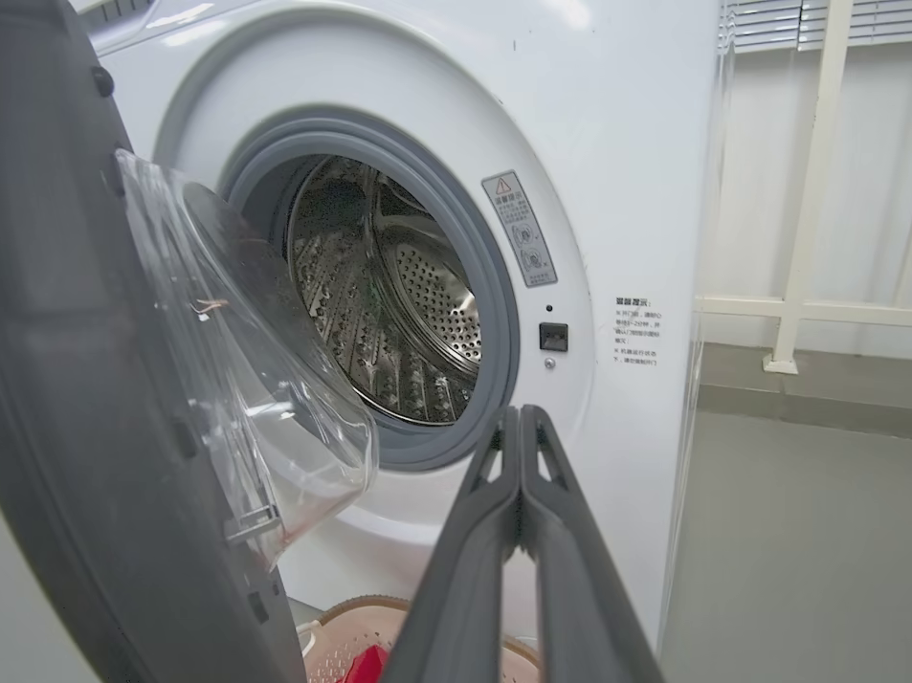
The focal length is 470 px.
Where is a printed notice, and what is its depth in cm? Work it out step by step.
Location: (635, 317)
Opposite edges: (634, 364), (640, 297)
Apparent size = sqrt((640 - 634)^2 + (364 - 297)^2) = 67 px
Actual size: about 4.5 cm
Depth = focal length * actual size / apparent size = 470 * 4.5 / 67 = 31.6 cm
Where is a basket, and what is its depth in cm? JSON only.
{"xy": [359, 625], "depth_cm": 51.9}
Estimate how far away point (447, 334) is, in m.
0.785
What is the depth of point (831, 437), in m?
0.945
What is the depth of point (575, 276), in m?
0.321
